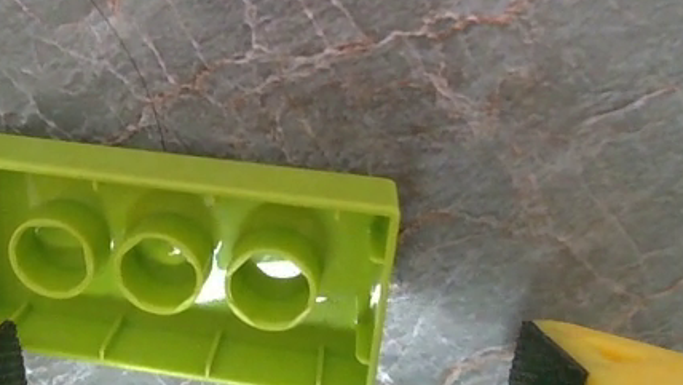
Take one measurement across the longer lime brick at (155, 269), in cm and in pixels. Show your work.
Physical size ≈ 3.3 cm
Edges: (143, 367), (170, 153)
Apparent size = √((170 - 143)² + (367 - 153)²) = 216 px
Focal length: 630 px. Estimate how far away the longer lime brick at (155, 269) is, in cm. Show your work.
Distance = focal length · physical size / apparent size = 630 · 3.3 / 216 = 9.6 cm
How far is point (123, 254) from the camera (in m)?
0.09
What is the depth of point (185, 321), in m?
0.10
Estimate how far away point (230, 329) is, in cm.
9.7
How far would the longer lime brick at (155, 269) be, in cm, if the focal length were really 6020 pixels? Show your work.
Distance = focal length · physical size / apparent size = 6020 · 3.3 / 216 = 92.0 cm
